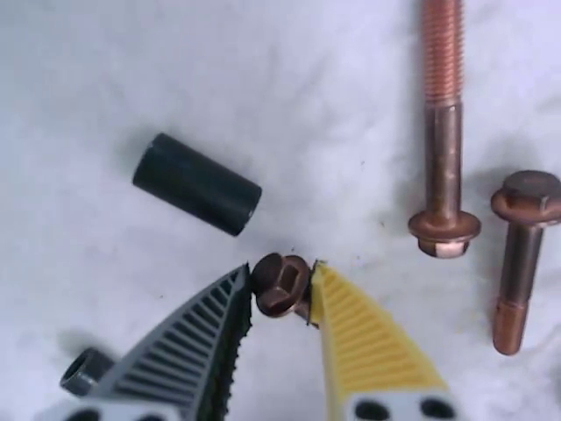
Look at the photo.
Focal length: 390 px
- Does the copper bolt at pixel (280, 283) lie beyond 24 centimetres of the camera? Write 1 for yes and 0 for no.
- 0
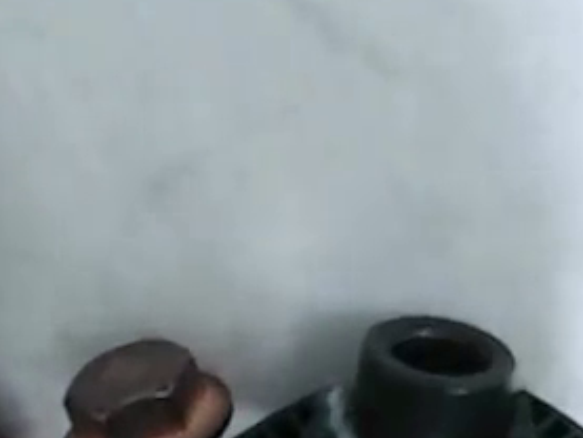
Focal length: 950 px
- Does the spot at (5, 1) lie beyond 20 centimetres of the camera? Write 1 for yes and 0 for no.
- 0
